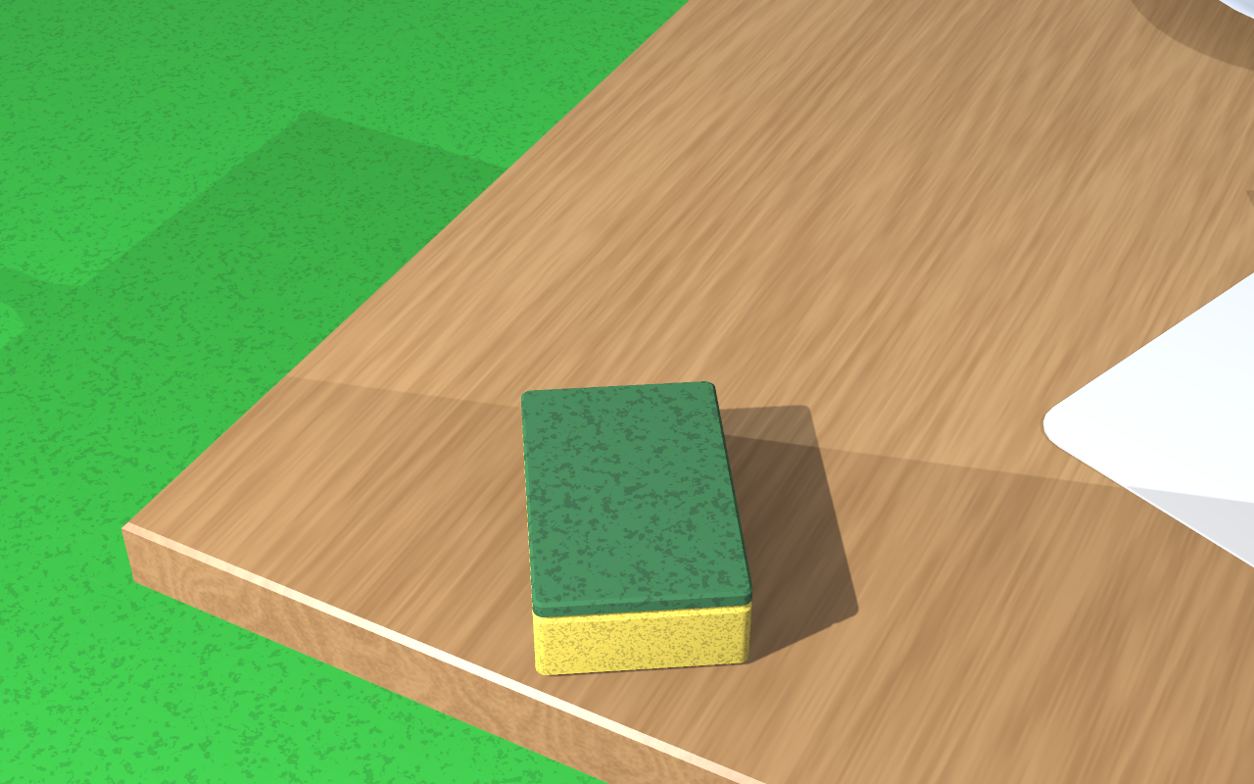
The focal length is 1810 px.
what depth is the sponge at (633, 530) at
[A] 55 centimetres
[B] 97 centimetres
Answer:
[A] 55 centimetres
I'd like the distance from the camera to the surface at (26, 734).
[A] 160 centimetres
[B] 89 centimetres
Answer:
[A] 160 centimetres
What is the depth value of the surface at (324, 18)?
[A] 262 centimetres
[B] 538 centimetres
Answer:
[A] 262 centimetres
Say how far the surface at (645, 563) is from the surface at (892, 6).
[A] 72 centimetres
[B] 43 centimetres
[C] 26 centimetres
[D] 16 centimetres
Answer:
[B] 43 centimetres
Depth reading at the surface at (892, 6)?
[A] 88 centimetres
[B] 62 centimetres
Answer:
[A] 88 centimetres
Depth reading at the surface at (66, 777)?
[A] 79 centimetres
[B] 156 centimetres
Answer:
[B] 156 centimetres
Tell me the distance between the camera and the surface at (167, 49).
[A] 182 centimetres
[B] 503 centimetres
[C] 358 centimetres
[D] 255 centimetres
Answer:
[D] 255 centimetres
